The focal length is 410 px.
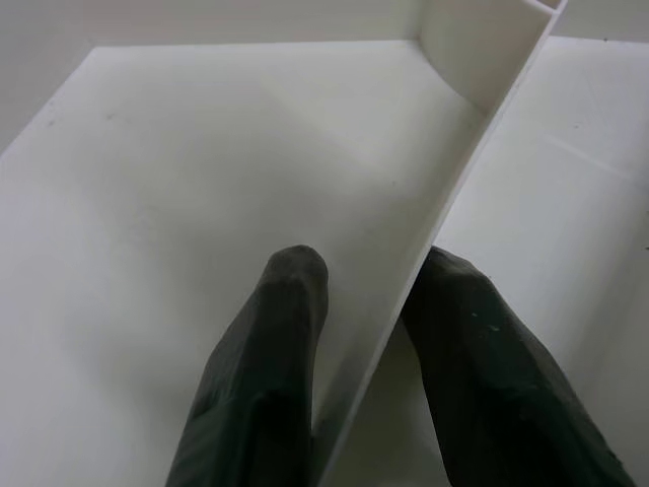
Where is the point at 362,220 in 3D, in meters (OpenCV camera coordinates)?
(0.010, -0.007, 0.123)

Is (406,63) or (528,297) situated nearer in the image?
(528,297)

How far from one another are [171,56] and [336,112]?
0.275 feet

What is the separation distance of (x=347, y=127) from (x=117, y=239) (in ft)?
0.278

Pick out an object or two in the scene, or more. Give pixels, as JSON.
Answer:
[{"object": "thin rib", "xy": [456, 172]}]

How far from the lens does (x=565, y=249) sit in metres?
0.110

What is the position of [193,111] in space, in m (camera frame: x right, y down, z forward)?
(-0.051, -0.050, 0.154)

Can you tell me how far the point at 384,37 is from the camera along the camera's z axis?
0.149 meters

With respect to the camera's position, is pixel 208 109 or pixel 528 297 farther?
pixel 208 109

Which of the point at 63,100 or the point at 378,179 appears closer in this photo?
the point at 378,179

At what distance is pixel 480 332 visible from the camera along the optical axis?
0.061 metres

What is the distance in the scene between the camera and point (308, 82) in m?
0.150

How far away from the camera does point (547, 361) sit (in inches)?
2.47

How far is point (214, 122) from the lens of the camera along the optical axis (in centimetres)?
14.9

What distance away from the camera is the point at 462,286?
71 millimetres

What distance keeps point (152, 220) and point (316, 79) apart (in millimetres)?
77

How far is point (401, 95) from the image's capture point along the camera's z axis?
13.9 centimetres

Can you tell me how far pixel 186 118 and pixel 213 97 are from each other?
0.013 m
